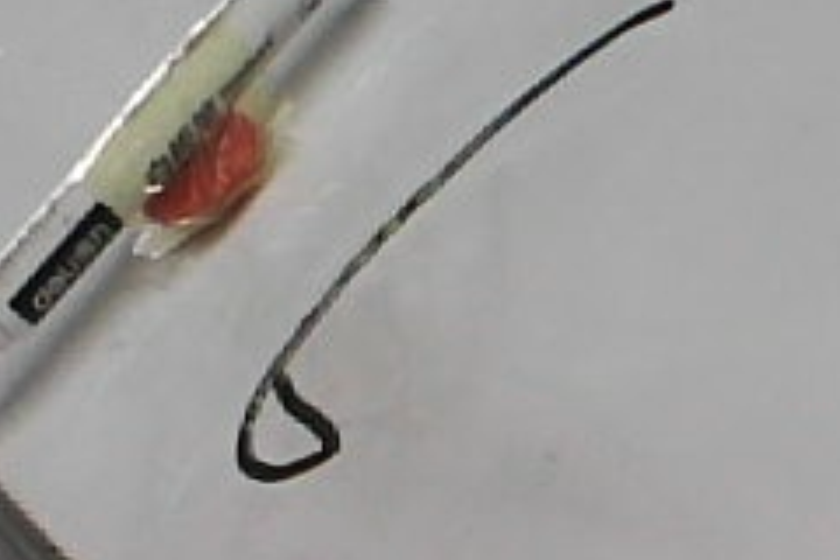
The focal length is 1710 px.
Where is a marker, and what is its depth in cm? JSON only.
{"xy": [141, 162], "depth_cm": 35.7}
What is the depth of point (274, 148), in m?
0.362
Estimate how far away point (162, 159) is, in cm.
35.8
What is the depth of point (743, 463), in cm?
26.3
